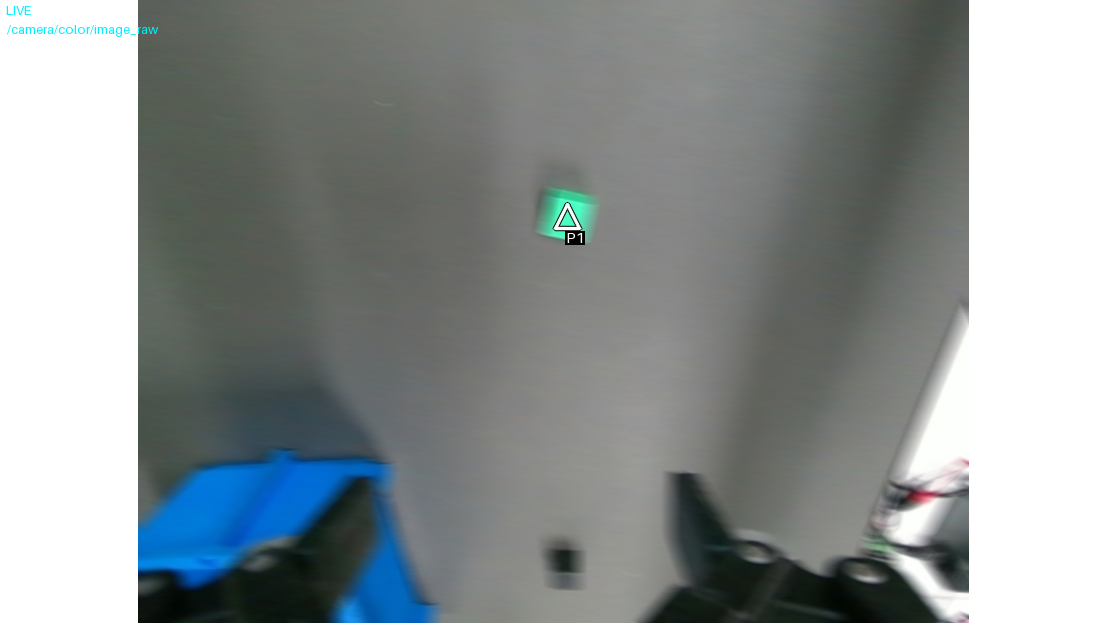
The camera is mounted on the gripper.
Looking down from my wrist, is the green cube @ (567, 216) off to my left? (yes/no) No
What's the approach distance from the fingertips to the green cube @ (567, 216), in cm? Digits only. 28.1
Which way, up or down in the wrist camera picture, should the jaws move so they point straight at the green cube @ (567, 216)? up
